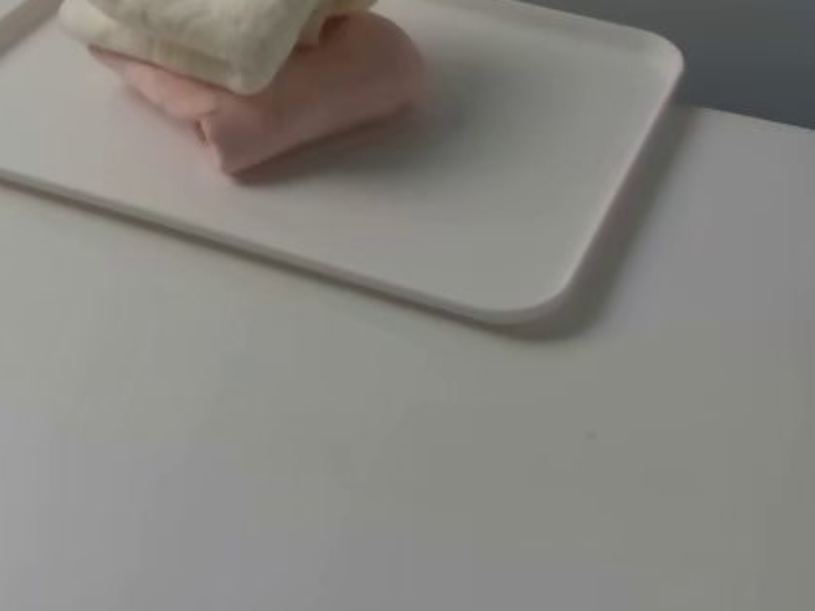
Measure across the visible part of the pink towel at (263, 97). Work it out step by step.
Actual span ≈ 13.8 cm
Edge pixels: (164, 111), (424, 75)
Apparent span = sqrt((424 - 164)^2 + (111 - 75)^2) = 262 px
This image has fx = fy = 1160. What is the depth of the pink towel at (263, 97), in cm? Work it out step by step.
Depth = focal length * actual span / apparent span = 1160 * 13.8 / 262 = 61.1 cm
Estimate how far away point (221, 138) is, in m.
0.575
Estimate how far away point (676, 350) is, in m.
0.519
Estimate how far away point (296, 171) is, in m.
0.599
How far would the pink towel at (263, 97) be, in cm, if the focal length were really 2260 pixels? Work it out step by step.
Depth = focal length * actual span / apparent span = 2260 * 13.8 / 262 = 119.0 cm
